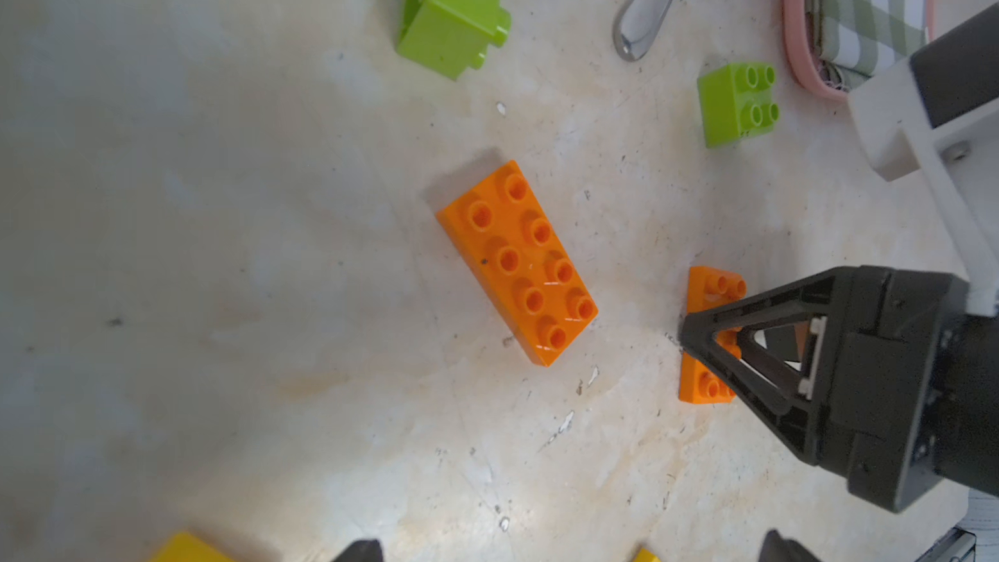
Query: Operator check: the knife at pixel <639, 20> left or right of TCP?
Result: The knife at pixel <639, 20>? right.
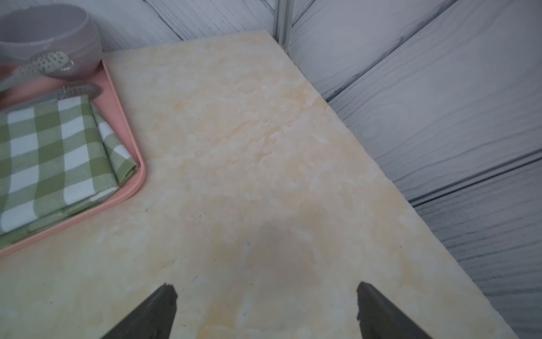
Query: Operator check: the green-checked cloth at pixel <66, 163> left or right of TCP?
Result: The green-checked cloth at pixel <66, 163>? left.
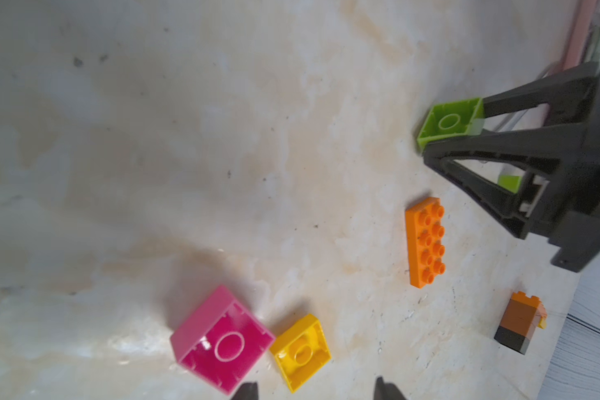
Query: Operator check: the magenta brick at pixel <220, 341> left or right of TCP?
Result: The magenta brick at pixel <220, 341>? left.
